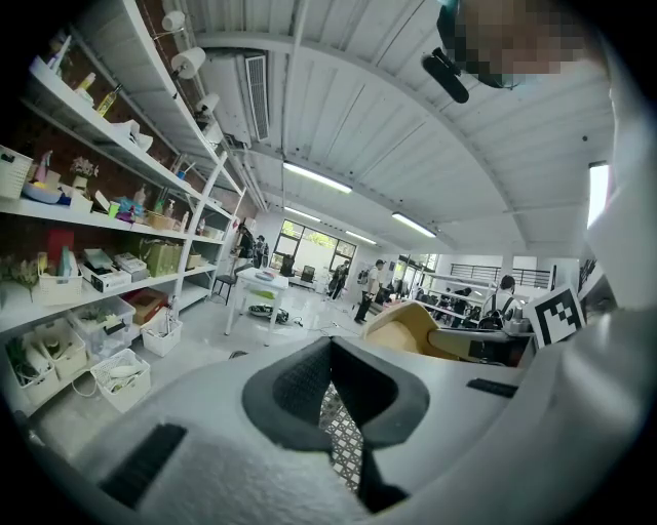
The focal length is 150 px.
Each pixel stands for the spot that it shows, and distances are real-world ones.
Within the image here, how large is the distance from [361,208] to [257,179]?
3099mm

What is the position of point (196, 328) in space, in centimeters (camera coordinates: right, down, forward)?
(-155.0, 79.0, 141.1)

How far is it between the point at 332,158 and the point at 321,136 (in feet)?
1.586

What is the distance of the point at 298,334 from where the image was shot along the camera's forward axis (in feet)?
7.544

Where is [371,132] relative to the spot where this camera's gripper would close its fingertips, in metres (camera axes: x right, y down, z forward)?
(0.528, -1.688, 1.482)

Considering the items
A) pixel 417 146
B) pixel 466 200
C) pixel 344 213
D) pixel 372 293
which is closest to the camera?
pixel 417 146

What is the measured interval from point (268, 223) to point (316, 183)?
2402 millimetres

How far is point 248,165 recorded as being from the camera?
8.273 feet

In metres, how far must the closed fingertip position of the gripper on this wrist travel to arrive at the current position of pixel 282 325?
2.647

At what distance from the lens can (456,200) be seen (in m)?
2.162

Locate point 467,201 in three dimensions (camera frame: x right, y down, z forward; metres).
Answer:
(2.372, -1.031, 2.025)

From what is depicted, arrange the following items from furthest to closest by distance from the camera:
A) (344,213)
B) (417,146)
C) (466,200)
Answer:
(344,213), (466,200), (417,146)

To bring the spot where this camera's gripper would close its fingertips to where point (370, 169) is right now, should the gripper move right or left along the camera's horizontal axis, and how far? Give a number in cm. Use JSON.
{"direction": "right", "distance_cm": 68.4}

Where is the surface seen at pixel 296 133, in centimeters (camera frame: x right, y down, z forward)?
(-49.2, -194.3, 193.2)

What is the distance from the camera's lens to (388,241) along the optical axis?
15.674 ft

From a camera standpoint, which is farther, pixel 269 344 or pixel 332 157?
pixel 332 157

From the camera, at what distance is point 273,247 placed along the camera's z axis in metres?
4.914

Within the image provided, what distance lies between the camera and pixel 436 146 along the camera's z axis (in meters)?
1.385

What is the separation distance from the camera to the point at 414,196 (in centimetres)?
260.5

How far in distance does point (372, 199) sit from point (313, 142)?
5.064 ft

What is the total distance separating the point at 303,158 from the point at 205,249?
235.7cm

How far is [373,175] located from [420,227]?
1.435 meters

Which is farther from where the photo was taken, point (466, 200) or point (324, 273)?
point (324, 273)

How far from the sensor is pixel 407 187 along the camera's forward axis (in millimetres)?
2429

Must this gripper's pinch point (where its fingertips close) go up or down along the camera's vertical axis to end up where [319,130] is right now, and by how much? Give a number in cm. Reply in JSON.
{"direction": "up", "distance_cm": 189.0}

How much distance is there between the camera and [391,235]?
4919 mm

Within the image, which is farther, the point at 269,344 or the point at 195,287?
the point at 195,287
